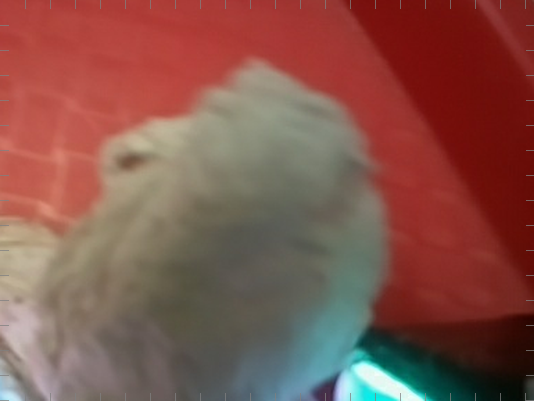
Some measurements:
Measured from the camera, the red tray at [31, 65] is 6.3 centimeters away.
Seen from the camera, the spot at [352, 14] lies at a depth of 7.9 centimeters.
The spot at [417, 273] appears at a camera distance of 7.6 centimeters.
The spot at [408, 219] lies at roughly 7.7 centimeters from the camera.
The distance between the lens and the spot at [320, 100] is 7.5 centimeters.
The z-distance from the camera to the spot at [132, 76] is 6.7 centimeters.
